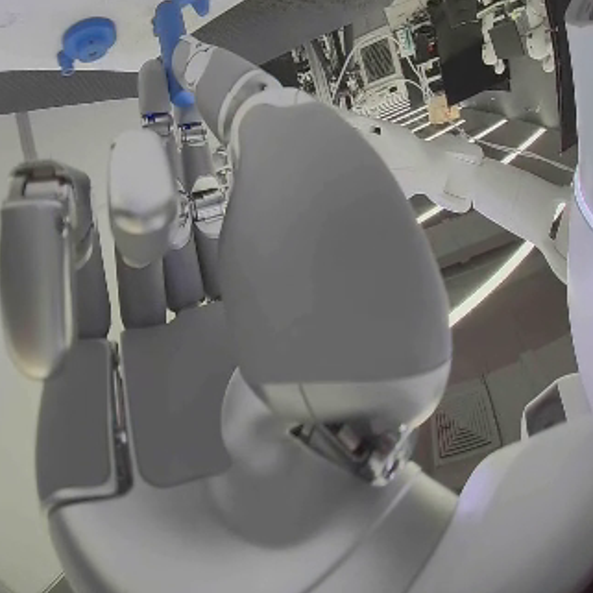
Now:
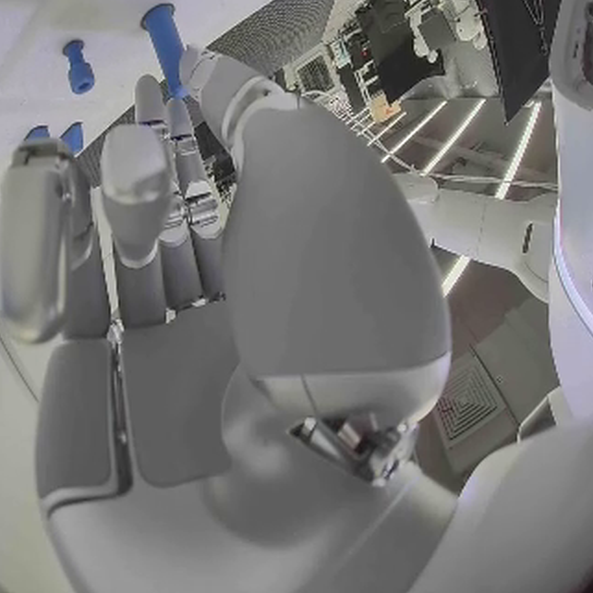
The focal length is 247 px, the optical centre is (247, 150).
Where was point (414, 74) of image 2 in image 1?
[478, 82]
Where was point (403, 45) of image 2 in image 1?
[471, 48]
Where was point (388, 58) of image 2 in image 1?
[454, 58]
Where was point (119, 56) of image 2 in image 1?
out of view
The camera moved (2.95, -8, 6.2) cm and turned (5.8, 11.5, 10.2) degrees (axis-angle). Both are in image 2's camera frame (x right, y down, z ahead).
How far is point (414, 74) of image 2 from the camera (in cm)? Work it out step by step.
Match in image 1: (478, 82)
Lens distortion: too large to triangulate
Depth by eye ≈ 224.8 cm
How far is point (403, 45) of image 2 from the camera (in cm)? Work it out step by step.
Match in image 1: (471, 48)
Lens distortion: too large to triangulate
Depth by eye ≈ 217.0 cm
